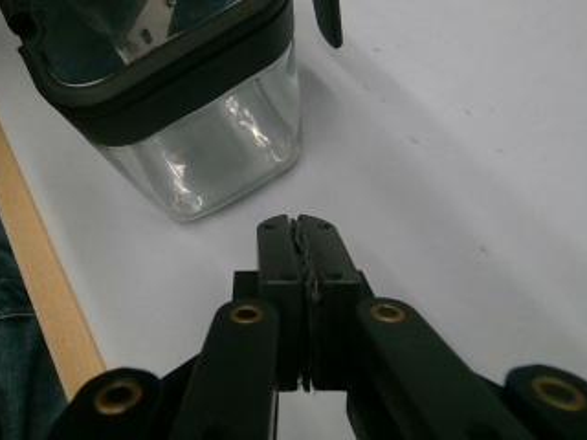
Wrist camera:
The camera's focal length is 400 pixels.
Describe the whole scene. A black two-fingered gripper with brass-coloured rings at its joints reaches over a white surface with its fingers closed. Ahead of it stands a clear container with a black top. A wooden edge and some dark blue fabric show along the left side.
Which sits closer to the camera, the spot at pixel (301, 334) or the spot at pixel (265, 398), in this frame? The spot at pixel (265, 398)
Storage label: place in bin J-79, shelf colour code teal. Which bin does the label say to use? Bin J-79
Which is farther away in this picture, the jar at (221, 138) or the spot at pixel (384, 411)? The jar at (221, 138)
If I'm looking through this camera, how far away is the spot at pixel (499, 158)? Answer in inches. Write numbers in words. Seven inches
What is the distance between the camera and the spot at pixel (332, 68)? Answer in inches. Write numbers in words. Eight inches
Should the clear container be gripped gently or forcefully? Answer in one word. Gently
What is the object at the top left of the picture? A clear container with a black lid
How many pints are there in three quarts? Six pints
